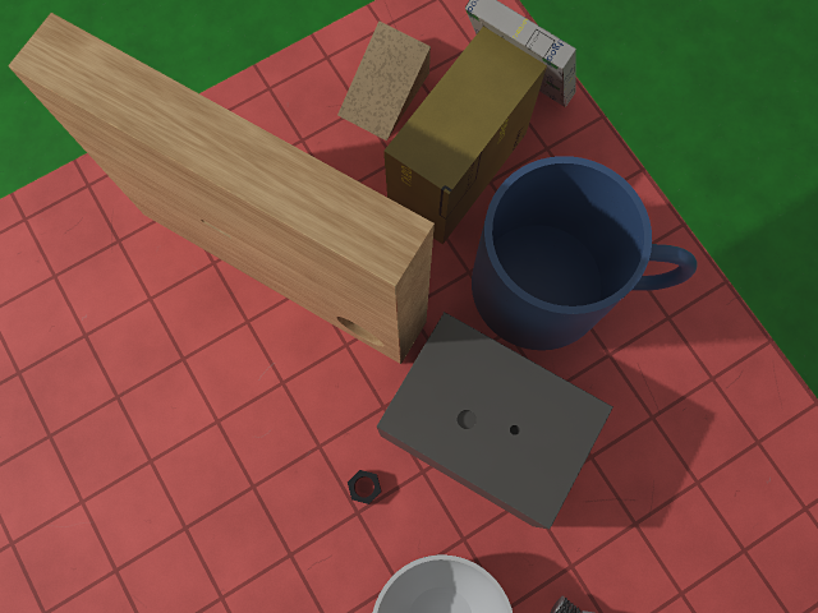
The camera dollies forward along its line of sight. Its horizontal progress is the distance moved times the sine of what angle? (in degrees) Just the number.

15

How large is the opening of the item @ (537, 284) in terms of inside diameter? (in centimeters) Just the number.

8.5

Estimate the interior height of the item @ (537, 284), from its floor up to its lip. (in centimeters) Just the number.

10.0

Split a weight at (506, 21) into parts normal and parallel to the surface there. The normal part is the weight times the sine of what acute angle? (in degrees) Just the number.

69

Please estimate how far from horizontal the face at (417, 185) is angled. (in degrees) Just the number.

90

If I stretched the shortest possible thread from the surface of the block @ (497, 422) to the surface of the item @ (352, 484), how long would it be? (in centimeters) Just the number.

2.2

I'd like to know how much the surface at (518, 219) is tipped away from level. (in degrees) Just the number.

90

